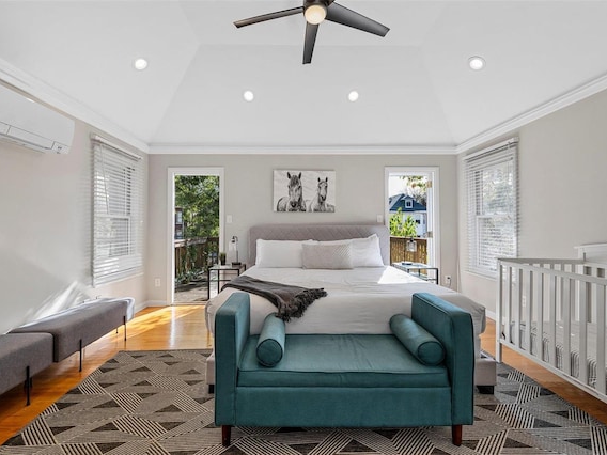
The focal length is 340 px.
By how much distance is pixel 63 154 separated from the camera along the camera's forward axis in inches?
123

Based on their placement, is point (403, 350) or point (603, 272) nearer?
point (403, 350)

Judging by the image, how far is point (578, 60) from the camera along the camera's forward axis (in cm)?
287

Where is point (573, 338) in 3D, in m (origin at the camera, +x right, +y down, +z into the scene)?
(1.92, 0.79, 2.53)

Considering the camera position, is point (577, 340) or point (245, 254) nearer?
point (577, 340)

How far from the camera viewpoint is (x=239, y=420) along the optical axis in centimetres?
177

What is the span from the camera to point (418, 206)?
12.2 meters

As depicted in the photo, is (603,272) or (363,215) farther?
(363,215)

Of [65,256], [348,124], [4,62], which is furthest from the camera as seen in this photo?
[348,124]

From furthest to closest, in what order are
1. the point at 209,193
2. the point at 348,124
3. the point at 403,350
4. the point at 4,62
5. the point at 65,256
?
the point at 209,193, the point at 348,124, the point at 65,256, the point at 4,62, the point at 403,350

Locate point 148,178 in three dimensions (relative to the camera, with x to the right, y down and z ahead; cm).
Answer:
(-231, -72, 497)

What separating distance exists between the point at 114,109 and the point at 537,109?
4.47m

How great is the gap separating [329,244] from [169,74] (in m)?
2.76

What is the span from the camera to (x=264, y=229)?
4.93 metres

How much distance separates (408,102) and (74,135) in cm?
389

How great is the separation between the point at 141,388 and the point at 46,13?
2.86 metres

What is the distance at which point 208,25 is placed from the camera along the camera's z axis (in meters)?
3.43

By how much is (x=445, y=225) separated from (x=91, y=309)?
15.2ft

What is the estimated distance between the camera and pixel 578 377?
2158 mm

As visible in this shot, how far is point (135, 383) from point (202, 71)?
338 centimetres

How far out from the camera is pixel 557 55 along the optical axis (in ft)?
9.63

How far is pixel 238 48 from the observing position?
3800 millimetres

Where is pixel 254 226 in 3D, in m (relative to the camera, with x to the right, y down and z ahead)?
(-0.72, -0.01, 4.97)
